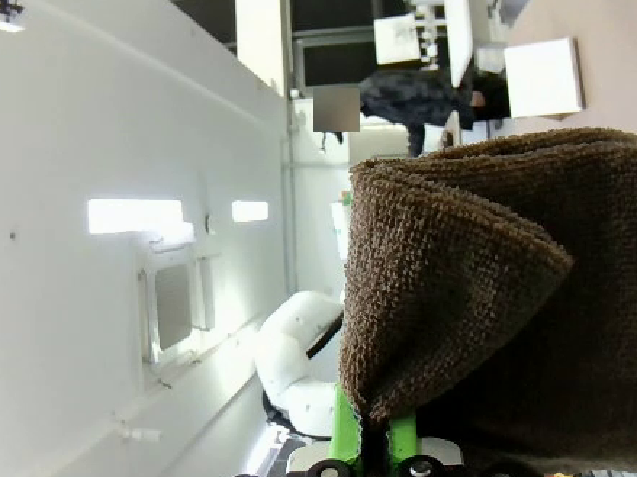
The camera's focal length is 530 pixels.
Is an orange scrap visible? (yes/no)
no
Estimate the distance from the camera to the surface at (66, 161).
2.28 meters
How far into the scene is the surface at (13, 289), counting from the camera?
1.89 meters
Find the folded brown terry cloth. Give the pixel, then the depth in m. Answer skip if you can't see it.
(537, 299), 0.11 meters
